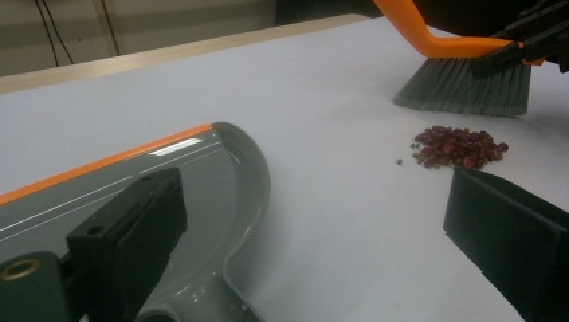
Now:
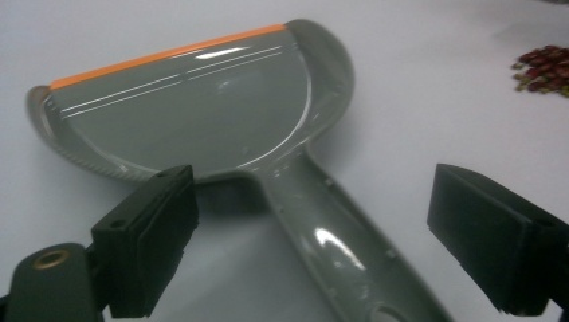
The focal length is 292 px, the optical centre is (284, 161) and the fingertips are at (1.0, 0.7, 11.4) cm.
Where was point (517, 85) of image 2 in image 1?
[415, 162]
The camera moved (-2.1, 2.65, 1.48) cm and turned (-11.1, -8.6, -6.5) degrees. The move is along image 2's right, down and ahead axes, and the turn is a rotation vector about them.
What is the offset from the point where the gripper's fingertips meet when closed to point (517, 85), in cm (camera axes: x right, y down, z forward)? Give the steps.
Same point in image 1: (415, 162)
Lens distortion: small
Without the rotation = (415, 162) rotated by (11.1, 8.6, 6.5) degrees = (477, 122)
Shift in x = 477 - 517 = -40 px
Pixels from centre = 477 - 284 = 193 px
Depth = (focal length * move right - pixels from centre * move ahead) / shift = (292 * (-2.1) - 193 * 1.48) / (-40) = (-613.2 - 285.64) / (-40) = -898.84 / (-40) = 22.5 cm
Right of the camera ~ 18.1 cm
Down from the camera ~ -5.9 cm
From the fingertips = (right, down, depth) - fingertips = (18.1, -5.9, 22.5) - (1.0, 0.7, 11.4) = (17.1, -6.6, 11.1) cm
Would the fingertips close on that exact spot? no
